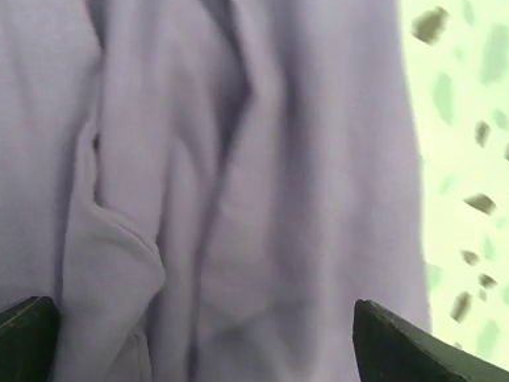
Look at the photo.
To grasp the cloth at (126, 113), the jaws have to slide left.
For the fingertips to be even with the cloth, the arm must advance 46 millimeters.
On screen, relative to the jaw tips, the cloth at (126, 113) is higher.
